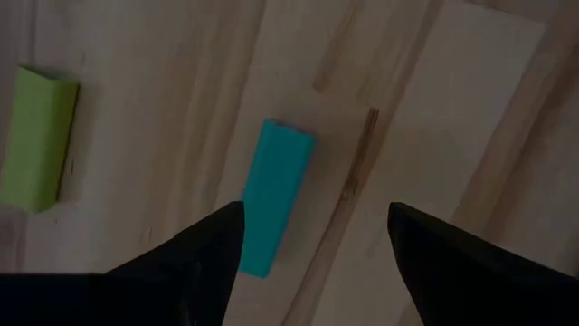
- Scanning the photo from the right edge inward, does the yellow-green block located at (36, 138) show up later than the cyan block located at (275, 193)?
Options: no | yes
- yes
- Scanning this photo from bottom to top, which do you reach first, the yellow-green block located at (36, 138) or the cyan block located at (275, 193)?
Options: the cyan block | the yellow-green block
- the cyan block
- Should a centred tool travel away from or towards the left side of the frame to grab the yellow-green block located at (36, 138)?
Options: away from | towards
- towards
